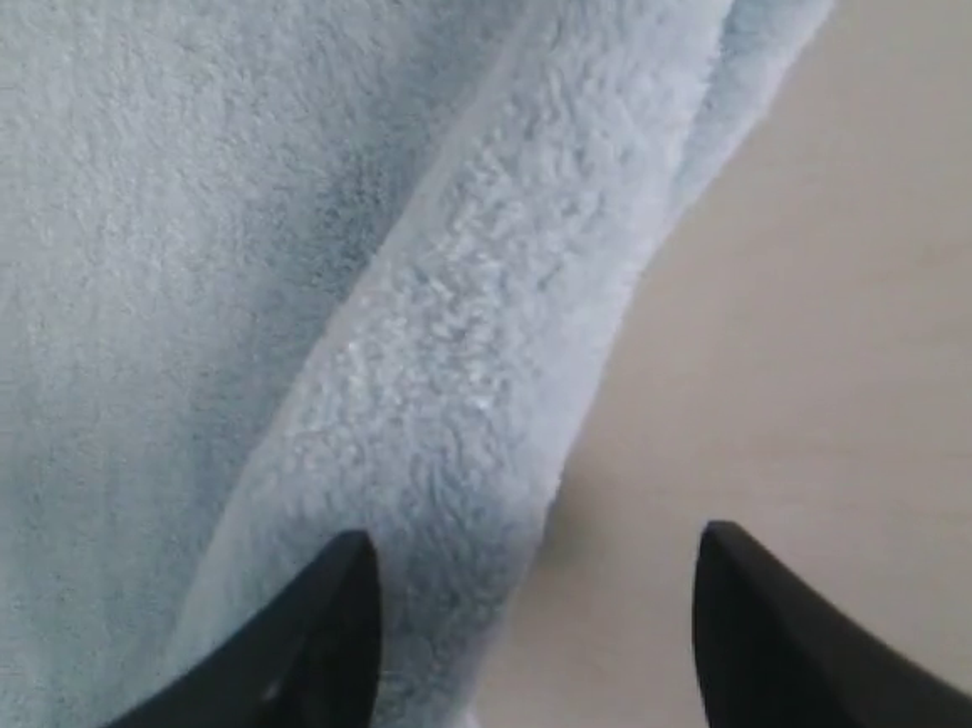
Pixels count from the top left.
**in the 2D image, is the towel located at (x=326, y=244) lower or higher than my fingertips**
In the 2D image, the towel located at (x=326, y=244) appears higher than the fingertips.

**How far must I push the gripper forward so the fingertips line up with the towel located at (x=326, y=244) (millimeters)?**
Close to 56mm.

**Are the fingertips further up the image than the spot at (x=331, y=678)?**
Yes.

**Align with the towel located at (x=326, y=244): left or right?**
Looks like left.

